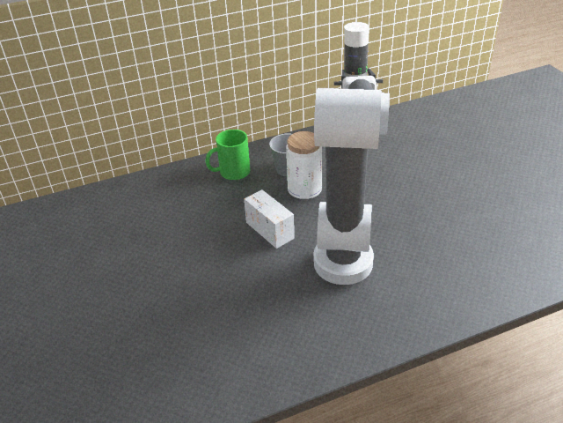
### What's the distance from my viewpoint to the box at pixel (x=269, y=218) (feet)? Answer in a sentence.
The box at pixel (x=269, y=218) sits 4.3 ft from the camera.

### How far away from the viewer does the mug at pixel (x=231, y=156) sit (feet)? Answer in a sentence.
The distance between the lens and the mug at pixel (x=231, y=156) is 4.9 ft.

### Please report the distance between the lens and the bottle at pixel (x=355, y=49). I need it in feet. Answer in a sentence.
The bottle at pixel (x=355, y=49) lies at roughly 5.0 ft from the camera.

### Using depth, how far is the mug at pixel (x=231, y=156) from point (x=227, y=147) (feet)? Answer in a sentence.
Between the mug at pixel (x=231, y=156) and point (x=227, y=147), the distance is 0.1 ft.

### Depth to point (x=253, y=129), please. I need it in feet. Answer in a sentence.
Looking through the camera, point (x=253, y=129) is about 6.5 ft away.

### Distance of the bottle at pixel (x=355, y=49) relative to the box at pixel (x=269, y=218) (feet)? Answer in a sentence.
The distance of the box at pixel (x=269, y=218) from the bottle at pixel (x=355, y=49) is about 1.7 ft.

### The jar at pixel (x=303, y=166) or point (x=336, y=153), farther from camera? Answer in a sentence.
As for the jar at pixel (x=303, y=166) and point (x=336, y=153), the farther away is the jar at pixel (x=303, y=166).

